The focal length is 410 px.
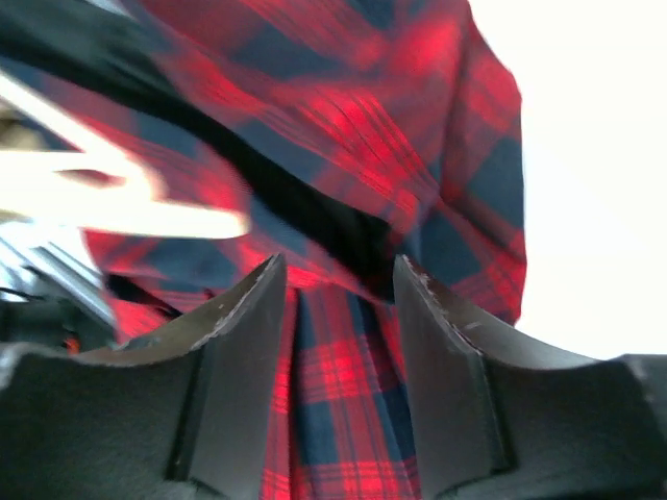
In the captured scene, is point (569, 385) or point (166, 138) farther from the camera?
point (166, 138)

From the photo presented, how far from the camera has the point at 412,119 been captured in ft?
0.688

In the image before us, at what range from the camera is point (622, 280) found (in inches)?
8.82

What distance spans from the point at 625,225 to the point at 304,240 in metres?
0.182

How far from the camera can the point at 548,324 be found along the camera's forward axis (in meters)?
0.238

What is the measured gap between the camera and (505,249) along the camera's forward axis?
0.741 ft

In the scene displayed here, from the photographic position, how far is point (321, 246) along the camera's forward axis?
0.749 feet

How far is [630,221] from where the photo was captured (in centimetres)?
22.6

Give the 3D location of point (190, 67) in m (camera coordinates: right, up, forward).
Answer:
(-0.085, 0.111, 0.230)

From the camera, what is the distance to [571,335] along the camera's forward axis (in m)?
0.233

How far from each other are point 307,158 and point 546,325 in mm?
169

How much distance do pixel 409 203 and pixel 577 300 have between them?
0.117 metres

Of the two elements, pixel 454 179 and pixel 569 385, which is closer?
pixel 569 385

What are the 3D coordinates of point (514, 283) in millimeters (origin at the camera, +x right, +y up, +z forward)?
(99, -13, 227)

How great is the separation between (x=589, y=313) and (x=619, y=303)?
1.6cm

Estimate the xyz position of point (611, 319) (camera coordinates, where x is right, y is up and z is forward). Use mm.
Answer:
(153, -33, 224)

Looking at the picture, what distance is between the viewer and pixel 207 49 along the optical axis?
0.230 meters

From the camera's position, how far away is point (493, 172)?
220mm

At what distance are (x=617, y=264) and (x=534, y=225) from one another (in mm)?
49

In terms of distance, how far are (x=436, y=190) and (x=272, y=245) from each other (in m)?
0.097
